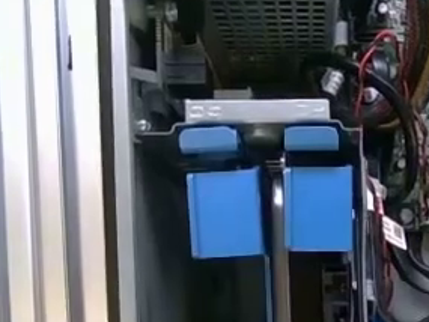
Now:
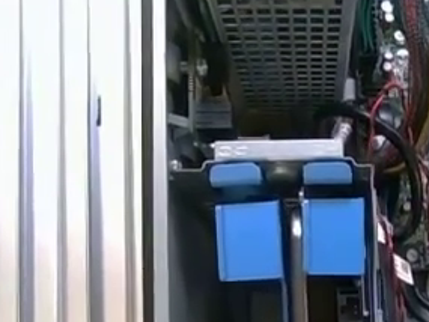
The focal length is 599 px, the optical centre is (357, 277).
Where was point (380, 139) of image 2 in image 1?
[373, 91]
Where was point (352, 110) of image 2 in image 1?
[343, 61]
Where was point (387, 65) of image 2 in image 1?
[383, 6]
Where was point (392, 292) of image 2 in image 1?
[382, 261]
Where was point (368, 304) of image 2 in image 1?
[356, 275]
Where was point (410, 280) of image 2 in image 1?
[403, 244]
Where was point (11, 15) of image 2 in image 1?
out of view
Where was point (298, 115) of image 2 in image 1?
[285, 62]
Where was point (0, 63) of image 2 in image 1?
out of view
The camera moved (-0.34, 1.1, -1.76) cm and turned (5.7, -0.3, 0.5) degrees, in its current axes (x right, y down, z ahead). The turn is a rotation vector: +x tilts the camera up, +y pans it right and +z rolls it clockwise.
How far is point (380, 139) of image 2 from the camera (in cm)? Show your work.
In image 1: (373, 91)
Lens distortion: small
Corrected for the turn = (373, 91) rotated by (-5.7, 0.3, -0.5) degrees = (374, 154)
Parallax in y = 154 − 139 = 15 px
Pixels from centre = 154 − 277 = -123 px
Depth = (focal length × move down − pixels from centre × move ahead) / parallax = (599 × 1.1 − (-123) × (-1.76)) / 15 = (658.9 − 216.48) / 15 = 442.42 / 15 = 29.5 cm
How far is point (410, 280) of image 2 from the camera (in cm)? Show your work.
In image 1: (403, 244)
Lens distortion: small
Corrected for the turn = (403, 244) rotated by (-5.7, 0.3, -0.5) degrees = (406, 303)
Parallax in y = 303 − 280 = 23 px
Pixels from centre = 303 − 277 = 26 px
Depth = (focal length × move down − pixels from centre × move ahead) / parallax = (599 × 1.1 − 26 × (-1.76)) / 23 = (658.9 − (-45.76)) / 23 = 704.66 / 23 = 30.6 cm
